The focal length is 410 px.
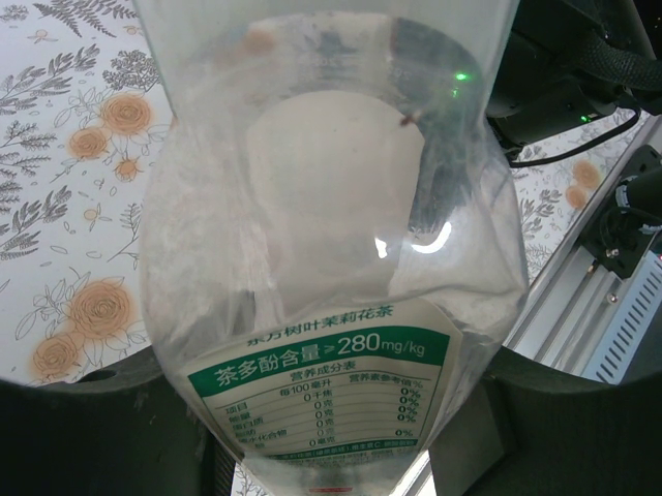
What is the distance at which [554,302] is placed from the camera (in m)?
0.418

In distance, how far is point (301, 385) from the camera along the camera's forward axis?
0.050 m

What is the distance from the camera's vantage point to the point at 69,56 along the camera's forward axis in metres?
0.356

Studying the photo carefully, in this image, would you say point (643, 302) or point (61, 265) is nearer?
point (61, 265)

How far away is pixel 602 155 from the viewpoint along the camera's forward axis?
506 mm

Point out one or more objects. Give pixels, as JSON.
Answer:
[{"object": "slim bottle", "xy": [331, 259]}]

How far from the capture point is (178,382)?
7.4 cm

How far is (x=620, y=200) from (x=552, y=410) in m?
0.534

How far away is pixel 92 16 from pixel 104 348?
306 mm

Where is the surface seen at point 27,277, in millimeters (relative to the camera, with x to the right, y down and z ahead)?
(-222, 21, 297)

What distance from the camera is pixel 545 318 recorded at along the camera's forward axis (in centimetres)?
40.9

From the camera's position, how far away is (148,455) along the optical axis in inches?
2.57

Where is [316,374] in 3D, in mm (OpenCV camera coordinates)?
(-1, 15, 49)

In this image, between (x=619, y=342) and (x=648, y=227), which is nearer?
(x=619, y=342)

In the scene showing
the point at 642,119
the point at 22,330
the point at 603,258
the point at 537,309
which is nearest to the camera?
the point at 22,330

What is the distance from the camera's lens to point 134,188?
1.104 ft

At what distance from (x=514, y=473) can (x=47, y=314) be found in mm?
327

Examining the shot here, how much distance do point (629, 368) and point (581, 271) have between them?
0.356 ft
